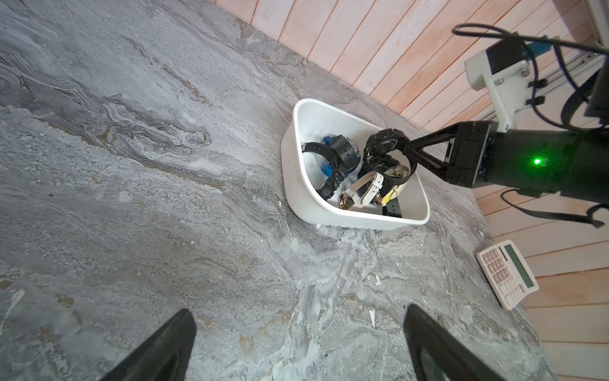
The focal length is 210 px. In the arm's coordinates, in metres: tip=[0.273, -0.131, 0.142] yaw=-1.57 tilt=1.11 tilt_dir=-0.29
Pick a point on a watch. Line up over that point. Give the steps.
Watch: at (373, 177)
Where the gripper would land: (226, 327)
Offset right in the image ≈ 0.155 m
Offset up in the image ≈ 0.169 m
Image right, in the arm's axes = (cos(yaw), sin(yaw)) = (cos(-1.57), sin(-1.57)) = (0.001, -1.000)
Image up, in the arm's axes = (-sin(yaw), cos(yaw)) = (1.000, 0.001)
Move = offset right × image right + offset up × image up = 0.155 × (0.001, -1.000) + 0.169 × (1.000, 0.001) = (0.169, -0.155) m
New position = tip + move = (0.273, -0.131) + (0.169, -0.155) = (0.442, -0.286) m
Distance to move = √(0.169² + (-0.155)²) = 0.229 m
Already lined up (within 0.02 m)? 0.229 ≥ 0.02, so no
